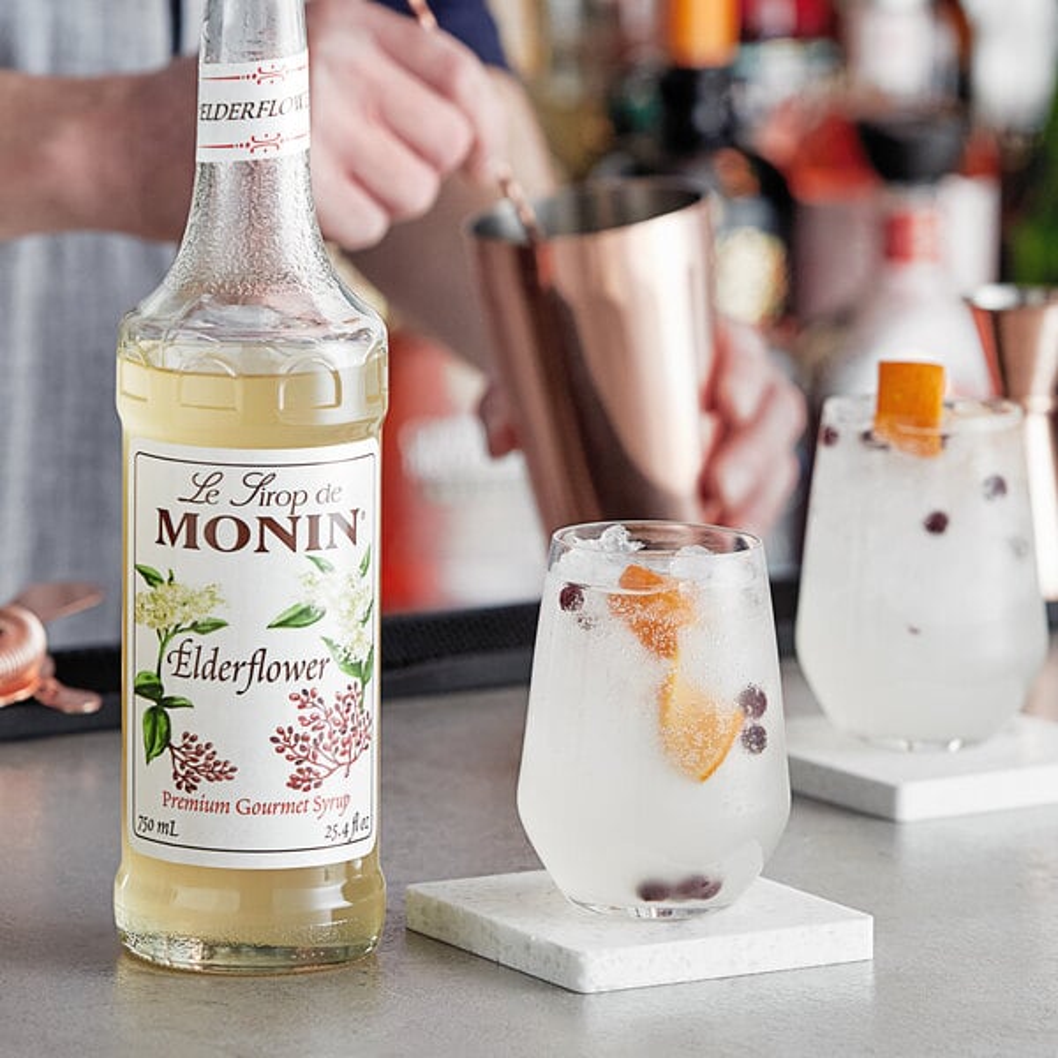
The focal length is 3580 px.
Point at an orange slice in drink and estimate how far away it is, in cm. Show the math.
Pixel: (695, 727)
Endpoints: (674, 670), (711, 773)
Span in the image = sqrt((711 - 674)^2 + (773 - 670)^2) = 109 px
True span: about 3.1 cm
Depth = focal length * true span / span in the image = 3580 * 3.1 / 109 = 101.8 cm
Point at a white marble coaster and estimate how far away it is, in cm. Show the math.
Pixel: (633, 942)
Endpoints: (408, 921), (873, 942)
Span in the image = sqrt((873 - 408)^2 + (942 - 921)^2) = 465 px
True span: about 13.4 cm
Depth = focal length * true span / span in the image = 3580 * 13.4 / 465 = 103.2 cm
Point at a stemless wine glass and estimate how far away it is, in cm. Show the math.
Pixel: (653, 720)
Endpoints: (653, 917), (656, 522)
Span in the image = sqrt((656 - 653)^2 + (917 - 522)^2) = 395 px
True span: about 11.2 cm
Depth = focal length * true span / span in the image = 3580 * 11.2 / 395 = 101.5 cm
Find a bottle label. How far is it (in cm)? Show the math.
Pixel: (251, 655)
Endpoints: (251, 450), (251, 866)
Span in the image = 866 - 450 = 416 px
True span: about 11.6 cm
Depth = focal length * true span / span in the image = 3580 * 11.6 / 416 = 99.8 cm
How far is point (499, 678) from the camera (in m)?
1.389
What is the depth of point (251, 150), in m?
0.995
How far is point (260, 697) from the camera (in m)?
0.997
